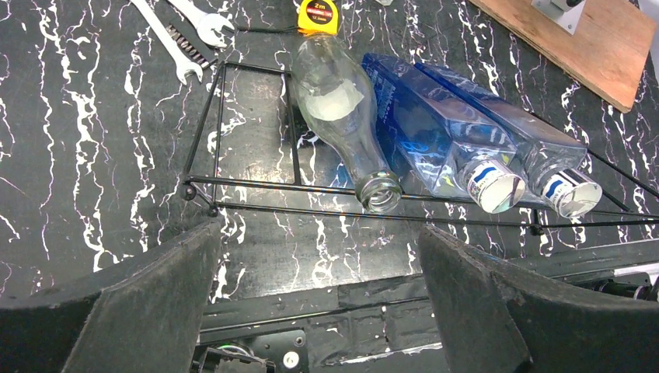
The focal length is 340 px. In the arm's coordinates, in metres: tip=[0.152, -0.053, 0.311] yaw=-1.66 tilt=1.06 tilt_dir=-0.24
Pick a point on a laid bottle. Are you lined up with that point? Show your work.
Laid bottle: at (552, 153)
Where the gripper would land if lowered vertically: (262, 238)
Gap right in the picture ≈ 0.205 m
Gap up in the picture ≈ 0.064 m
Picture right, in the arm's axes = (cos(yaw), sin(yaw)) = (cos(-1.66), sin(-1.66)) = (-0.089, -0.996)
Picture up, in the arm's axes = (-sin(yaw), cos(yaw)) = (0.996, -0.089)
Move = gap right × picture right + gap up × picture up = 0.205 × (-0.089, -0.996) + 0.064 × (0.996, -0.089) = (0.045, -0.210) m
New position = tip + move = (0.152, -0.053) + (0.045, -0.210) = (0.197, -0.263) m
Length of the move = √(0.045² + (-0.210)²) = 0.215 m
Lined up (within 0.02 m)? 0.215 ≥ 0.02, so no
